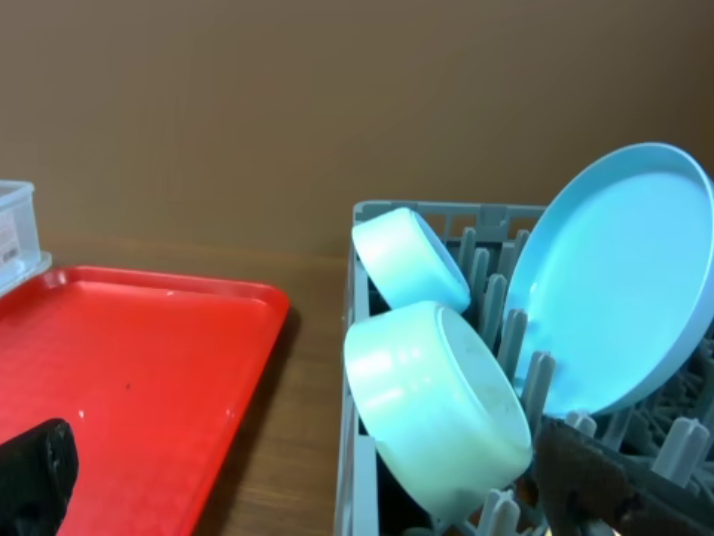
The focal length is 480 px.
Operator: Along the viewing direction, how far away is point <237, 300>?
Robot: Point <237, 300> sits about 51.2 centimetres away.
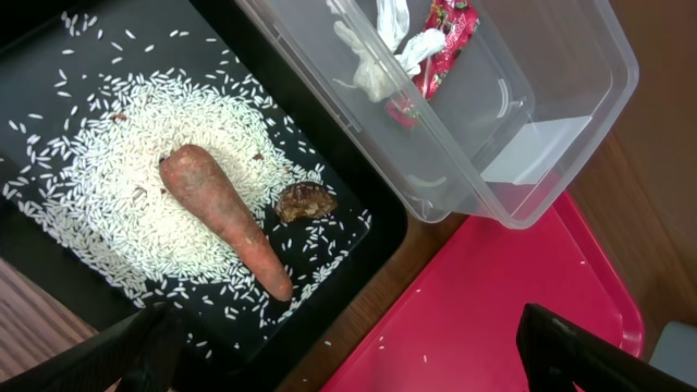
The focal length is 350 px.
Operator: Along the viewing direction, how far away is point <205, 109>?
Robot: Point <205, 109> sits about 24.8 centimetres away.
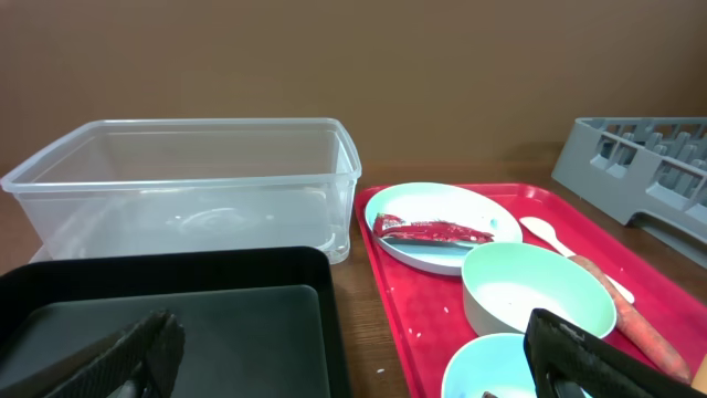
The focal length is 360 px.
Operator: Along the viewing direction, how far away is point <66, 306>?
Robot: Point <66, 306> sits about 31.6 centimetres away.
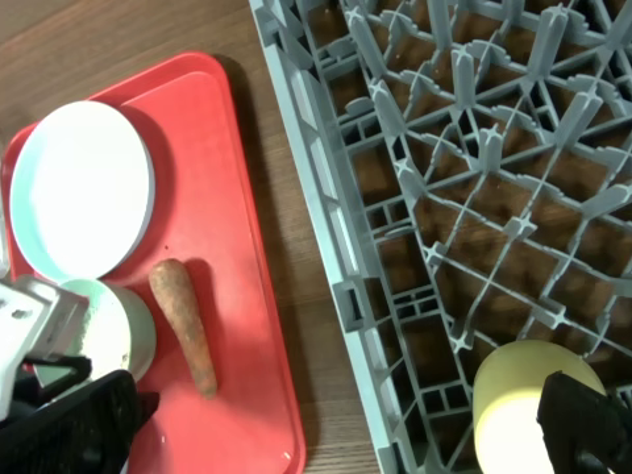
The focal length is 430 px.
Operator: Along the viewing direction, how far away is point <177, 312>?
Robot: Point <177, 312> sits about 37.4 centimetres away.
